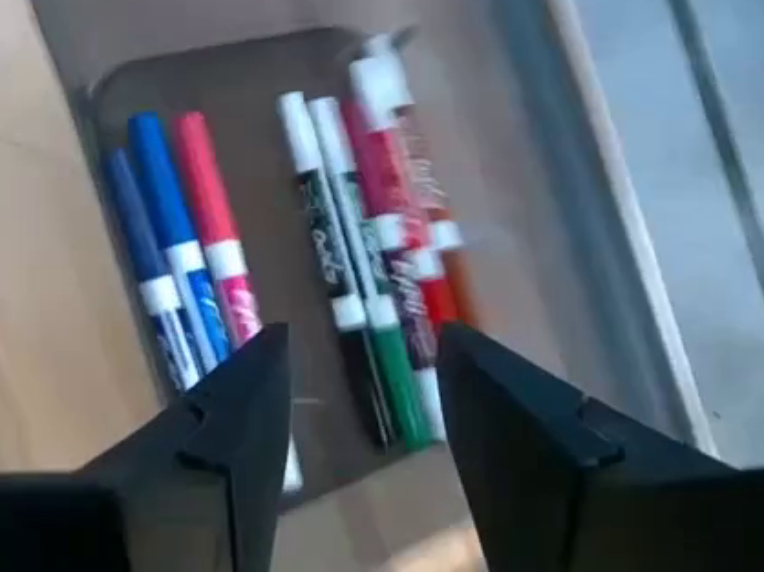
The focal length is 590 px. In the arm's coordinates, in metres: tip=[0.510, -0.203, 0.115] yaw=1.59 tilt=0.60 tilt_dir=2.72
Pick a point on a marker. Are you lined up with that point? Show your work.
Marker: at (147, 132)
Going straight down, the gripper lands at: (252, 349)
Offset right in the picture ~ -0.042 m
Offset up in the picture ~ 0.073 m
Picture right, in the arm's axes = (cos(yaw), sin(yaw)) = (cos(1.59), sin(1.59)) = (-0.019, 1.000)
Picture up, in the arm's axes = (-sin(yaw), cos(yaw)) = (-1.000, -0.019)
Move = offset right * picture right + offset up * picture up = -0.042 * (-0.019, 1.000) + 0.073 * (-1.000, -0.019) = (-0.072, -0.043) m
Goal = tip + move = (0.510, -0.203) + (-0.072, -0.043) = (0.438, -0.246) m
Distance to move = sqrt((-0.072)**2 + (-0.043)**2) = 0.084 m
Lined up (within 0.02 m)? 0.084 >= 0.02, so no
